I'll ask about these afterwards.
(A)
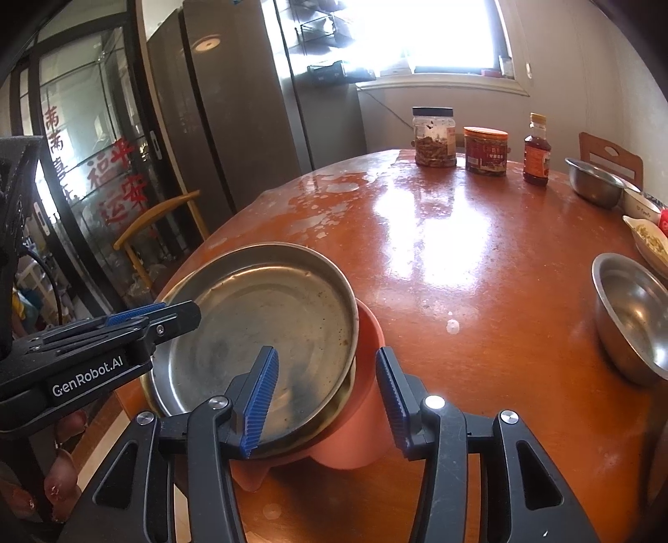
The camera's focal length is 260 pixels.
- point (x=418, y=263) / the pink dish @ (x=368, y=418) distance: 17.2 centimetres
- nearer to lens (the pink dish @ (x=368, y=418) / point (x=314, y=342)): The pink dish @ (x=368, y=418)
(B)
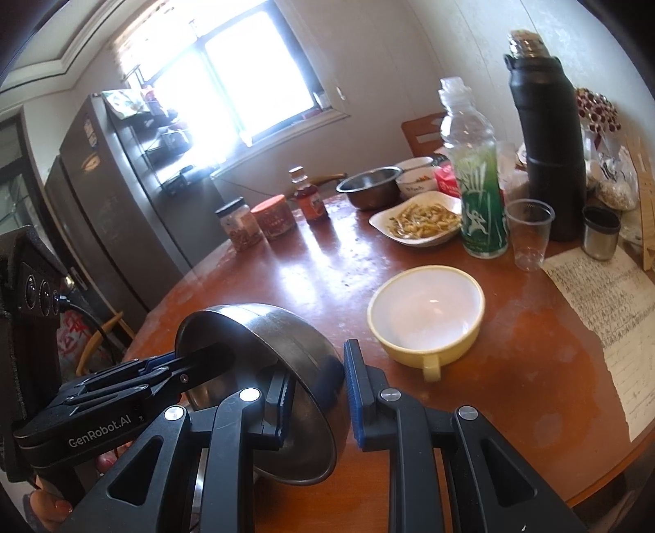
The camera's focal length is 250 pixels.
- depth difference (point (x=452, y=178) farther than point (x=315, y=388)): 29.2 centimetres
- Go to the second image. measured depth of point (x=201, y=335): 15.2 centimetres
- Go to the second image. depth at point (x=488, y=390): 17.0 centimetres
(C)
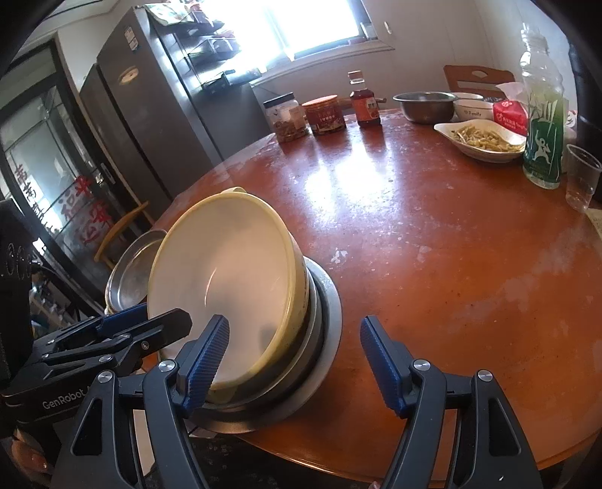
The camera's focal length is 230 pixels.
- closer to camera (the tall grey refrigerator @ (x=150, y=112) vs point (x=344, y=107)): The tall grey refrigerator @ (x=150, y=112)
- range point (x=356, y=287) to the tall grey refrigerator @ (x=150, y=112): 126.8 centimetres
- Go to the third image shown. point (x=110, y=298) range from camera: 26.0 centimetres
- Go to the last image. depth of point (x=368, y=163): 35.5 centimetres
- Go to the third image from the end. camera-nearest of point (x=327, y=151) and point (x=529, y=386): Point (x=529, y=386)
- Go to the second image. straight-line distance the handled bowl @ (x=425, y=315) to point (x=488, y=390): 10.9 centimetres
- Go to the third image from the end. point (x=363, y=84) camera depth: 108.5 centimetres
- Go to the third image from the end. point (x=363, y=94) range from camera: 112.2 centimetres
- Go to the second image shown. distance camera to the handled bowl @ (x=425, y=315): 25.7 centimetres
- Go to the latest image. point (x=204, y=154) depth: 96.3 centimetres
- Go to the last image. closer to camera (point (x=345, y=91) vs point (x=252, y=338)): Point (x=252, y=338)
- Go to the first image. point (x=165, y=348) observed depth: 15.0 centimetres
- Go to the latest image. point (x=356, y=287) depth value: 19.7 centimetres
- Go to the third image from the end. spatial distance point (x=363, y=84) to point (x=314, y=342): 148.2 centimetres
